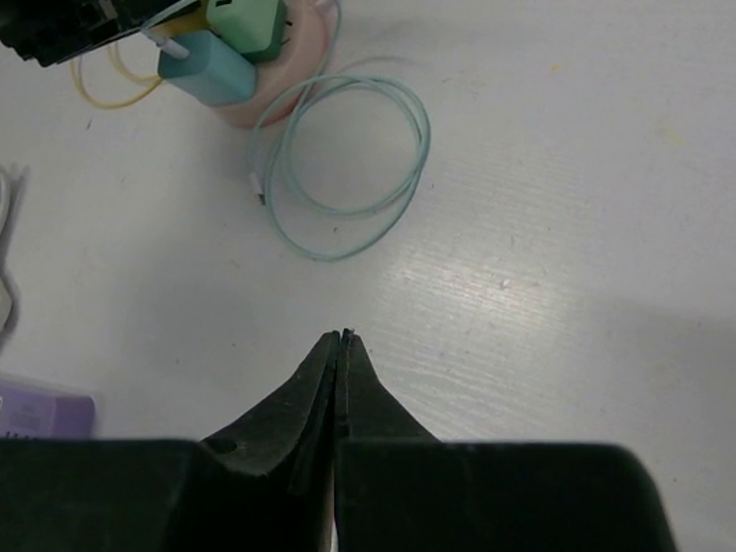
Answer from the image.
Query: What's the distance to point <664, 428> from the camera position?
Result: 23.9cm
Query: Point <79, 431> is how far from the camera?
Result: 37.8cm
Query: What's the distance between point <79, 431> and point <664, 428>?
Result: 36.6cm
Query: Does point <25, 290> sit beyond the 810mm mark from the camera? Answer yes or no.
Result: No
